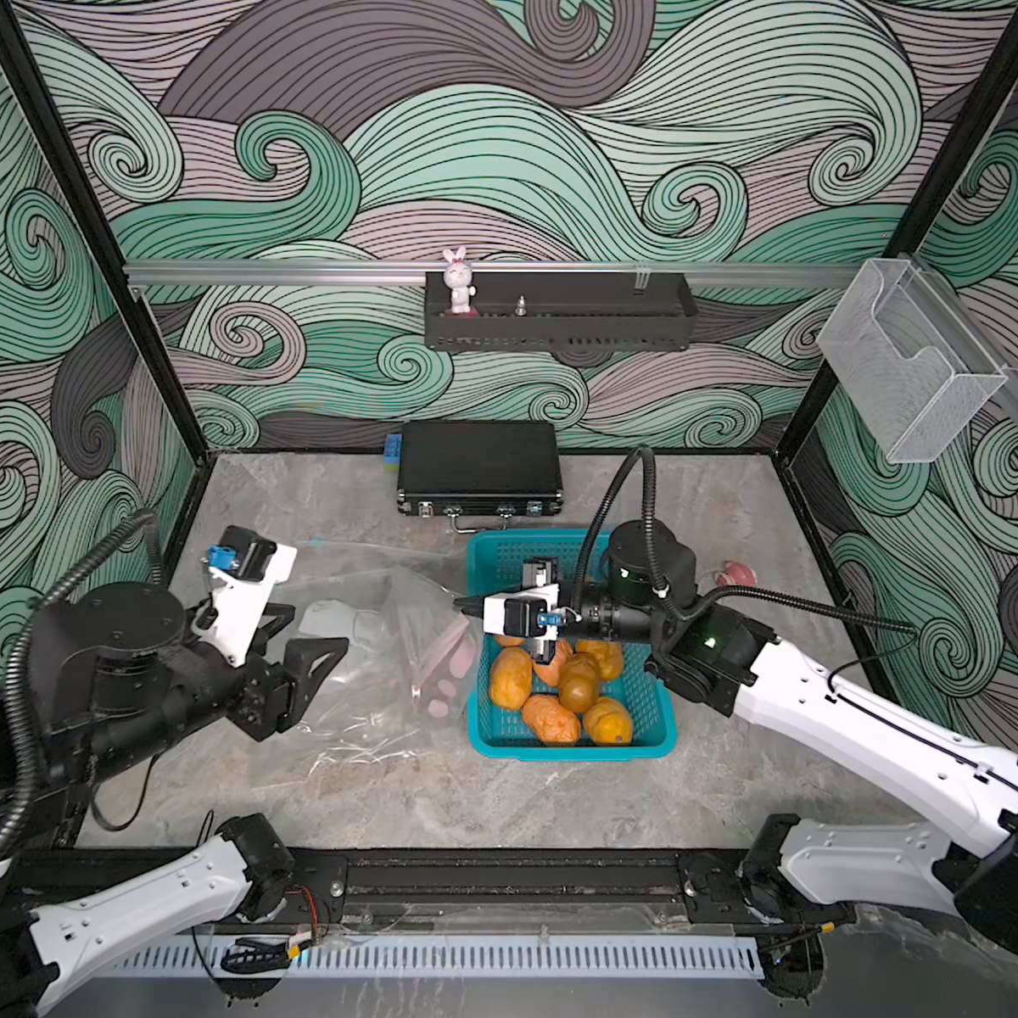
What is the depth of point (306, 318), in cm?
106.1
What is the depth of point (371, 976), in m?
0.701
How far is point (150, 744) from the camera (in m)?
0.384
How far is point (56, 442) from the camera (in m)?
0.847
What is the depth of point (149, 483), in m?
1.095
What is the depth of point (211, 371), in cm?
113.9
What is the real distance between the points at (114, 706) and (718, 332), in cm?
105.2
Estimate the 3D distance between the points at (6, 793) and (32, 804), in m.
0.014
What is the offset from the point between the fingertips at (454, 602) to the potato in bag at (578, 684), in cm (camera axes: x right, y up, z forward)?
16.5, -14.4, 20.6
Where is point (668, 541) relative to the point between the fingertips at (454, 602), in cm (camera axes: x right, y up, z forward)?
18.4, 6.9, -10.7
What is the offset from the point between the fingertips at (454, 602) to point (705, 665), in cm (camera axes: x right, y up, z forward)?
20.9, -3.2, -12.1
